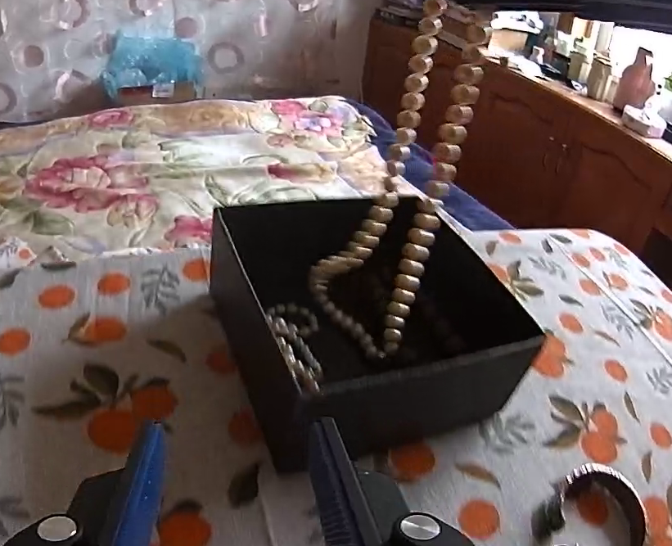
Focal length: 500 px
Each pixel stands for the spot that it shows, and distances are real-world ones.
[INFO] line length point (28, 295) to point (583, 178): 58.8 inches
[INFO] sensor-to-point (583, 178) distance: 54.2 inches
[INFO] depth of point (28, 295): 9.9 inches
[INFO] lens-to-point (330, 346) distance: 10.5 inches
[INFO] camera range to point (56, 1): 57.7 inches
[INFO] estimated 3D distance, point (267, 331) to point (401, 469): 3.6 inches
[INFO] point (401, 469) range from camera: 8.5 inches
